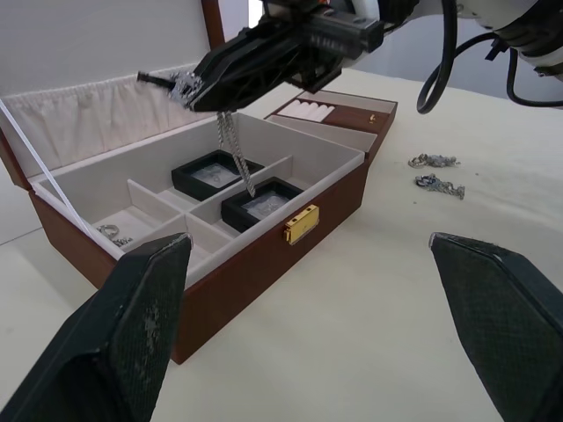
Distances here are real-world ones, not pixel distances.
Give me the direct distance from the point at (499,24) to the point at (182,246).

264 millimeters

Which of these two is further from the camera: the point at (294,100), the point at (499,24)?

the point at (294,100)

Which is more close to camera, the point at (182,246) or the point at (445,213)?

the point at (182,246)

